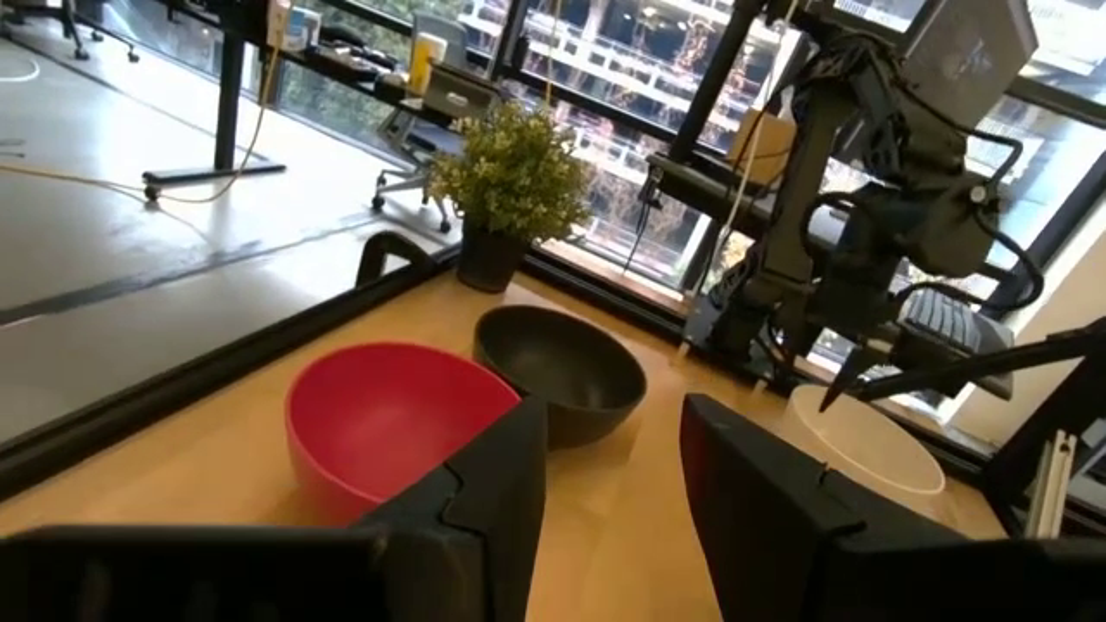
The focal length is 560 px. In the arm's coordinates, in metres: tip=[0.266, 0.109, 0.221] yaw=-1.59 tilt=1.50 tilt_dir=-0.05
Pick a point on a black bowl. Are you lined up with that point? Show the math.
Black bowl: pixel (562, 361)
Spot straight below the gripper: below the picture
Offset right in the picture ≈ 0.064 m
Offset up in the picture ≈ 0.383 m
Picture right, in the arm's axes = (cos(yaw), sin(yaw)) = (cos(-1.59), sin(-1.59)) = (-0.019, -1.000)
Picture up, in the arm's axes = (-sin(yaw), cos(yaw)) = (1.000, -0.019)
Move = offset right × picture right + offset up × picture up = 0.064 × (-0.019, -1.000) + 0.383 × (1.000, -0.019) = (0.382, -0.071) m
Target = tip + move = (0.266, 0.109) + (0.382, -0.071) = (0.648, 0.038) m
Distance to move = √(0.382² + (-0.071)²) = 0.389 m
Lined up (within 0.02 m)? 0.389 ≥ 0.02, so no
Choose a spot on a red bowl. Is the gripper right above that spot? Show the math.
Red bowl: pixel (393, 403)
Spot straight below the gripper: below the picture
Offset right in the picture ≈ -0.065 m
Offset up in the picture ≈ 0.243 m
Picture right, in the arm's axes = (cos(yaw), sin(yaw)) = (cos(-1.59), sin(-1.59)) = (-0.019, -1.000)
Picture up, in the arm's axes = (-sin(yaw), cos(yaw)) = (1.000, -0.019)
Move = offset right × picture right + offset up × picture up = -0.065 × (-0.019, -1.000) + 0.243 × (1.000, -0.019) = (0.244, 0.060) m
Target = tip + move = (0.266, 0.109) + (0.244, 0.060) = (0.510, 0.169) m
Distance to move = √(0.244² + 0.060²) = 0.251 m
Lined up (within 0.02 m)? 0.251 ≥ 0.02, so no
